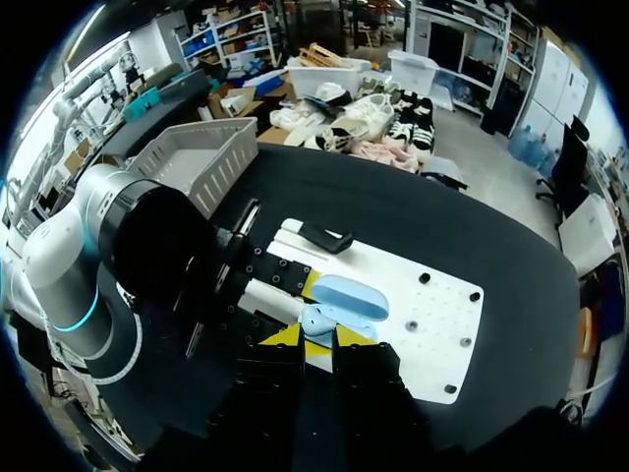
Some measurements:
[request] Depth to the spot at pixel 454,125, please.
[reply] 1718 mm
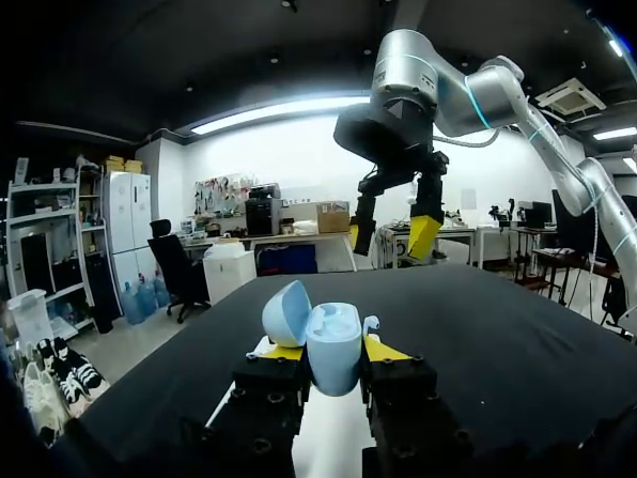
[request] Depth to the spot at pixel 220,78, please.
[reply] 2542 mm
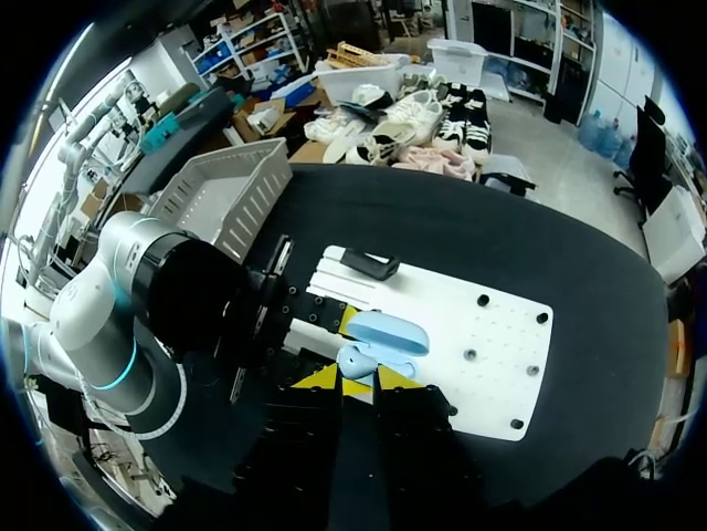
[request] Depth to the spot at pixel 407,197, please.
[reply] 319 mm
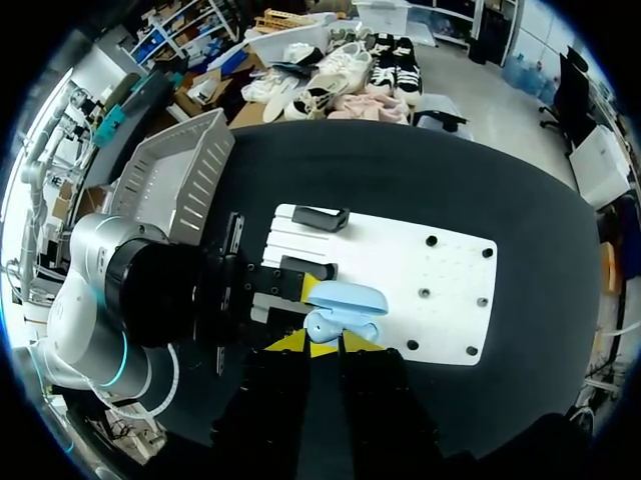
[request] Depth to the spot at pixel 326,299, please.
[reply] 115 mm
